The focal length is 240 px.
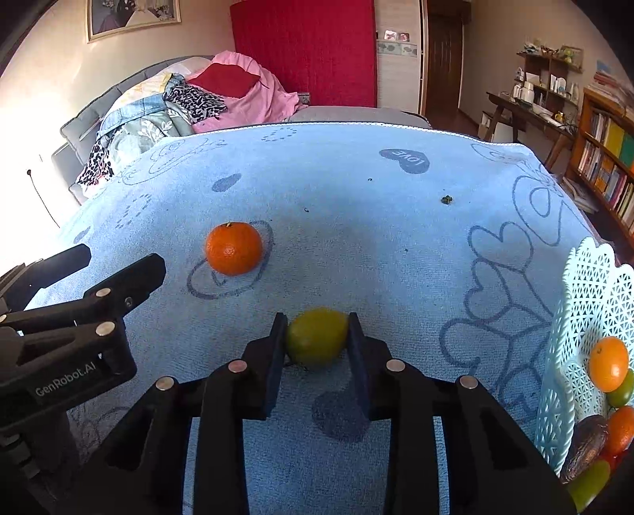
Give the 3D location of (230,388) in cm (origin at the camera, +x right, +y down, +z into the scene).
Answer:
(-2.5, 3.9, 6.4)

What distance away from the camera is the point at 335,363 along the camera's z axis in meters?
0.119

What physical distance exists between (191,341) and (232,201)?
5.71 inches

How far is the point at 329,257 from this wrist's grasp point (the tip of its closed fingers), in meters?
0.056

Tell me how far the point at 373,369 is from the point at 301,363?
0.040 meters

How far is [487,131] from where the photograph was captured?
1853 mm

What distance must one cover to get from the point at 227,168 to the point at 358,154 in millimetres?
166

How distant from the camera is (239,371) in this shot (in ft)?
0.234

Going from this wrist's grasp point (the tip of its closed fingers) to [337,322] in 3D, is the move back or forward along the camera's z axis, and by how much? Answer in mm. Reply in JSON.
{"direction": "back", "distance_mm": 23}

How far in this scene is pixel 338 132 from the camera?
350mm

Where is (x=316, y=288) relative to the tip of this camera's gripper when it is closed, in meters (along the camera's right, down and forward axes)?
(0.001, -0.019, 0.024)

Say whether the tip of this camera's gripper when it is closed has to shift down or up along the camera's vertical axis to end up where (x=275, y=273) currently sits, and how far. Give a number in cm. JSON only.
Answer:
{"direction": "up", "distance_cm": 2.7}

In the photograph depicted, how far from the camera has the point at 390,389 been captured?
6.7 cm

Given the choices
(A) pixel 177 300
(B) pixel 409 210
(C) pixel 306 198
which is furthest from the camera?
(C) pixel 306 198

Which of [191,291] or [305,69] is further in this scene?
[305,69]

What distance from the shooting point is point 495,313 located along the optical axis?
12.3 centimetres

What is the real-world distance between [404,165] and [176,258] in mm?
253

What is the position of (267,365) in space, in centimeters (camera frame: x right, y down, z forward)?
(-1.6, 3.6, 7.7)

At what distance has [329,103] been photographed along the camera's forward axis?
246.2 centimetres

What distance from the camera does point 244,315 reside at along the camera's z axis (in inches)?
5.64

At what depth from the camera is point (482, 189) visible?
20.9cm

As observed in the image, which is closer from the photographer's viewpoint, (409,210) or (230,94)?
(409,210)

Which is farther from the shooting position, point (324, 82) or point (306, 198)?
point (324, 82)

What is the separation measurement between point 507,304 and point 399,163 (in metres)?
0.199

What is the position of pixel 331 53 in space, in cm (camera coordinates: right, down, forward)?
(19.9, -233.2, 202.2)

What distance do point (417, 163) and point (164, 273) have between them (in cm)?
27.6

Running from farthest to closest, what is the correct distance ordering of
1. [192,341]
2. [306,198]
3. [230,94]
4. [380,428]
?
1. [230,94]
2. [306,198]
3. [192,341]
4. [380,428]
